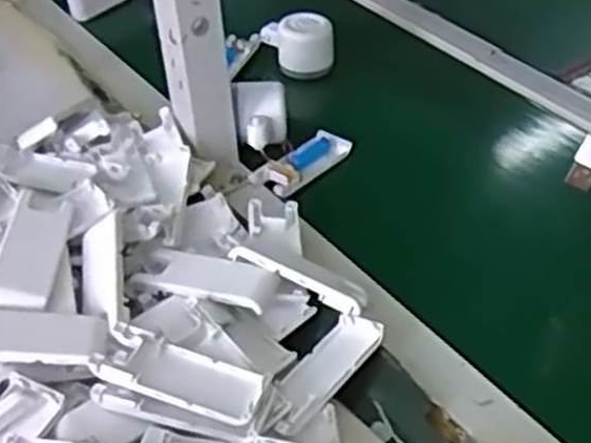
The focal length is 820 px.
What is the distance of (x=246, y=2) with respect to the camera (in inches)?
35.44

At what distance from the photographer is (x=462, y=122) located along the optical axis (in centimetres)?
81.0

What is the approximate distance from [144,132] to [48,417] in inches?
12.12

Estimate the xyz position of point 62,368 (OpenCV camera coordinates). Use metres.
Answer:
(-0.142, 0.091, 0.533)

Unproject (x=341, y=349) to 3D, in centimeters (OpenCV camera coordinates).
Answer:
(3.3, 8.6, 56.4)

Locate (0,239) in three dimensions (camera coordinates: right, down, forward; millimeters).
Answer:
(-203, 12, 598)

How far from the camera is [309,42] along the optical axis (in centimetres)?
86.3

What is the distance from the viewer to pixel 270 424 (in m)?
0.512

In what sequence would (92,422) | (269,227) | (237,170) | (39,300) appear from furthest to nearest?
(237,170), (269,227), (39,300), (92,422)

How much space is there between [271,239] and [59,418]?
208mm

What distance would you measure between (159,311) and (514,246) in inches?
14.60

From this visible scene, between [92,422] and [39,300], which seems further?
[39,300]

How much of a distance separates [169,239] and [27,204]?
0.334ft

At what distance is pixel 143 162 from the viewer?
2.271 ft

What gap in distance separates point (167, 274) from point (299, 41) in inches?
14.06

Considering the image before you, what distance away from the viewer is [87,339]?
0.545 metres

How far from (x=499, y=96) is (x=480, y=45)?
0.458ft

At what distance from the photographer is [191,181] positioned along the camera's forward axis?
687 millimetres

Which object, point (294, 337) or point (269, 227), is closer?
point (294, 337)

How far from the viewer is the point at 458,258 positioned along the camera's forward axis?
80.9cm

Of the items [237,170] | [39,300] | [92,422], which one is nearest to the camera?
[92,422]

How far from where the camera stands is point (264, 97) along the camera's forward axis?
0.760m

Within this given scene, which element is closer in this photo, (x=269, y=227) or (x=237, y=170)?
(x=269, y=227)
